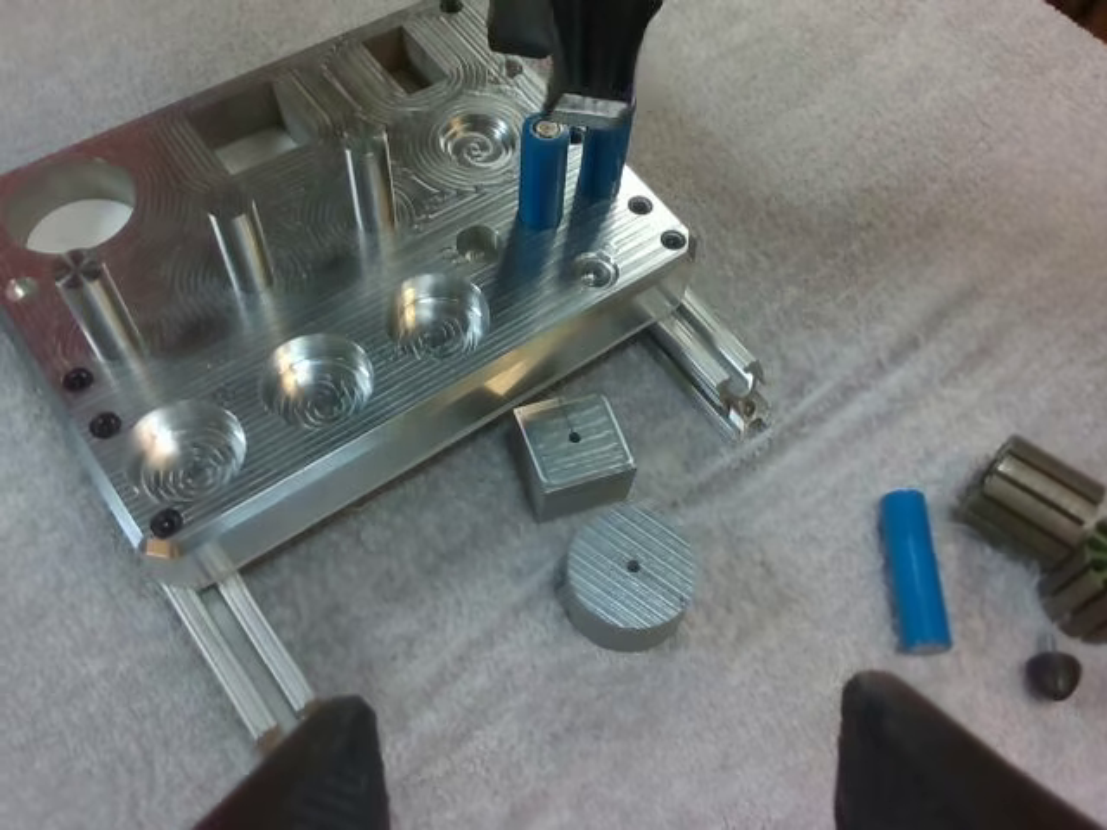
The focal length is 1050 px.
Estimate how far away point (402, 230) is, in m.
0.425
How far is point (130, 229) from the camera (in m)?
0.414
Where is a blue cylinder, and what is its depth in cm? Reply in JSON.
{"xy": [905, 523], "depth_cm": 42.6}
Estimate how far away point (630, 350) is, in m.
0.476
